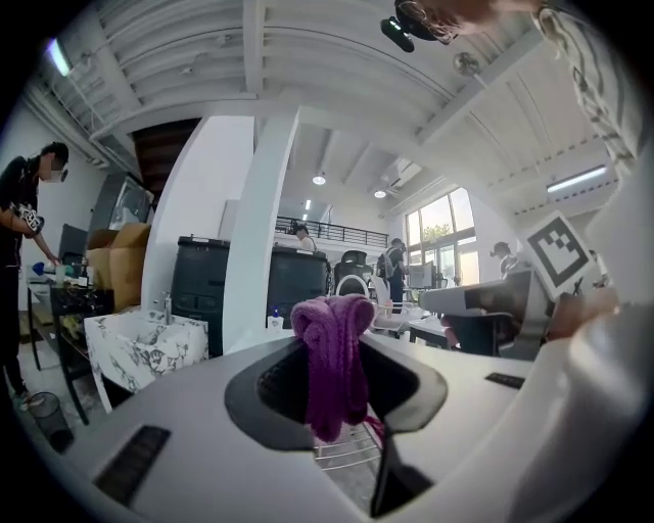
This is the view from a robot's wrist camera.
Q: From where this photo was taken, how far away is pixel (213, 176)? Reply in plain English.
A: The depth is 1.45m.
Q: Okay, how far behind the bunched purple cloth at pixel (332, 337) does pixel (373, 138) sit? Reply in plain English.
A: Around 1.33m, I think.
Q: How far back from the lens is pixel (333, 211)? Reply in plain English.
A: Around 6.63m.
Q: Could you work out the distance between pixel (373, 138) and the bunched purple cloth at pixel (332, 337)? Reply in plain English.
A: The distance is about 2.00m.
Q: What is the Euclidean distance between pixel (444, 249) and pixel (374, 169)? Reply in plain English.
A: The distance is about 4.14m.
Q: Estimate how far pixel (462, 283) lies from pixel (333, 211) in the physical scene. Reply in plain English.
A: Best guess: 5.65m.
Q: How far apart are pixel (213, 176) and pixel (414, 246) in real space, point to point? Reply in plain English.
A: About 7.03m apart.
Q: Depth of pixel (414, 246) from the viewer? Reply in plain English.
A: Its depth is about 6.28m.
